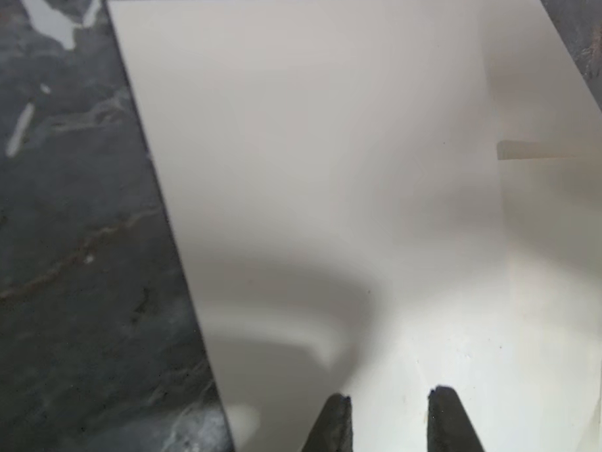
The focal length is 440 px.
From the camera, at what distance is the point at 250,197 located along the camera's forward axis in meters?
0.097

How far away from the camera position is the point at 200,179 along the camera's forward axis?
91 millimetres

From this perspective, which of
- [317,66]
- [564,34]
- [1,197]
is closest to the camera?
[1,197]

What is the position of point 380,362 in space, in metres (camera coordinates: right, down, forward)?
(0.022, 0.033, 0.119)

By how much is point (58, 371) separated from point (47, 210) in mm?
24

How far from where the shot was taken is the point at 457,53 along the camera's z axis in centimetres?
13.4

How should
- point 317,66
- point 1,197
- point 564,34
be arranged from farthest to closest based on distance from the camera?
point 564,34, point 317,66, point 1,197

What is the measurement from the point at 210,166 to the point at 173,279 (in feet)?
0.068

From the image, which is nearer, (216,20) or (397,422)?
(216,20)

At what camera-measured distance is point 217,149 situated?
3.65 inches

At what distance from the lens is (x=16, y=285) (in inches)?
3.07

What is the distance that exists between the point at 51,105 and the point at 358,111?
2.52 inches

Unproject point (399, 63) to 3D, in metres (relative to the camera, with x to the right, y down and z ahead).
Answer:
(0.028, -0.044, 0.120)

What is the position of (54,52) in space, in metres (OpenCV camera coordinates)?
(-0.039, -0.027, 0.078)

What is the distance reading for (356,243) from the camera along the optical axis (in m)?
0.112

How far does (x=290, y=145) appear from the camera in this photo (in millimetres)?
101

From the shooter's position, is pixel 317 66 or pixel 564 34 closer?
pixel 317 66

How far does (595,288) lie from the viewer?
15.2 cm

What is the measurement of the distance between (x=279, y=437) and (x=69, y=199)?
0.203ft

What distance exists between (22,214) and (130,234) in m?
0.015

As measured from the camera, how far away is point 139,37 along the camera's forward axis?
84mm

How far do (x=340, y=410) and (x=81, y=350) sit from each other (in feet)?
0.156

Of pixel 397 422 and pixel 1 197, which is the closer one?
pixel 1 197
